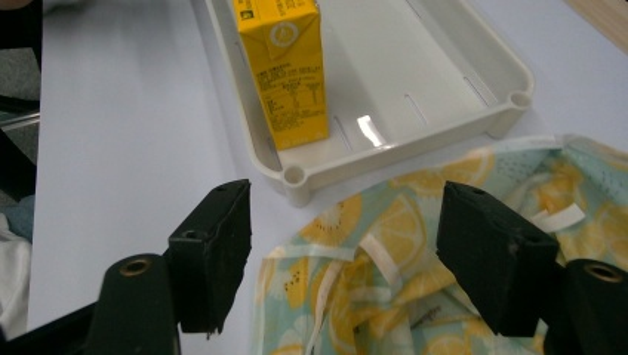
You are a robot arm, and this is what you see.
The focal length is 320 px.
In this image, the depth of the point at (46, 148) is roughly 267 millimeters.
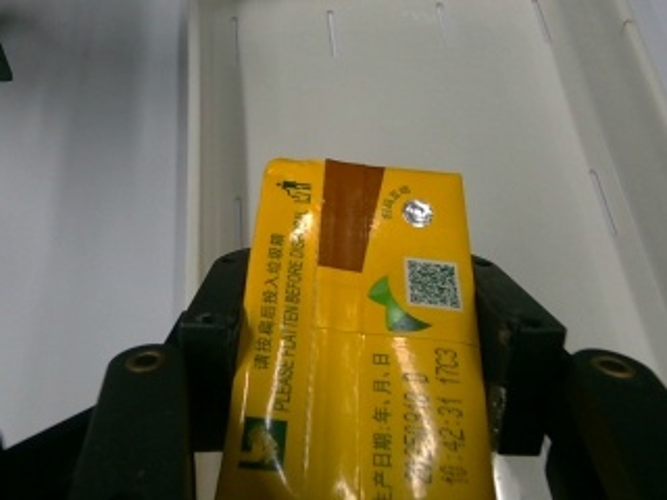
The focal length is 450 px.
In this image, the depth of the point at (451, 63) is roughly 254 millimeters.
